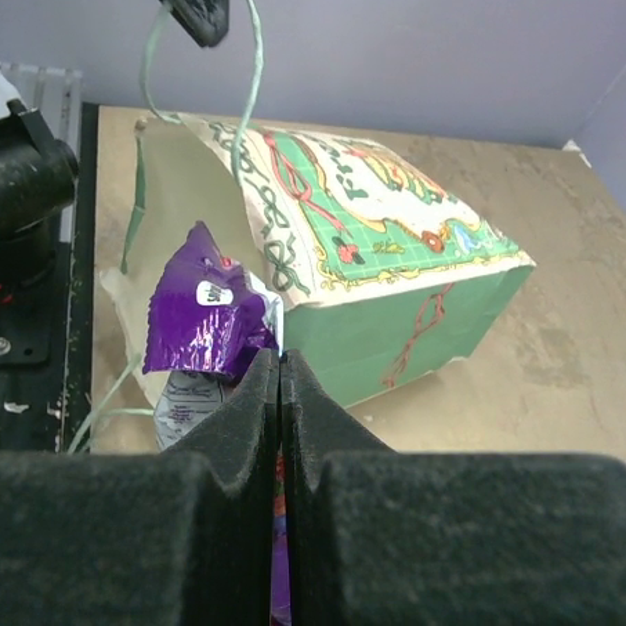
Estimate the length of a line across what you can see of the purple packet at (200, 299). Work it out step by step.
Physical size ≈ 3.2 cm
Endpoints: (153, 295), (269, 307)
Size in the image = √((269 − 153)² + (307 − 295)²) = 117 px
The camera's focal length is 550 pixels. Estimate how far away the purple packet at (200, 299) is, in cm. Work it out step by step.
Depth = focal length × physical size ÷ size in the image = 550 × 3.2 ÷ 117 = 15.0 cm
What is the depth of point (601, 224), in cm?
72.7
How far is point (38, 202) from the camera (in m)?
0.367
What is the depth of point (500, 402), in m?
0.506
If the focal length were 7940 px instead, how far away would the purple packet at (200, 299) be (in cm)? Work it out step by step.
Depth = focal length × physical size ÷ size in the image = 7940 × 3.2 ÷ 117 = 217.2 cm
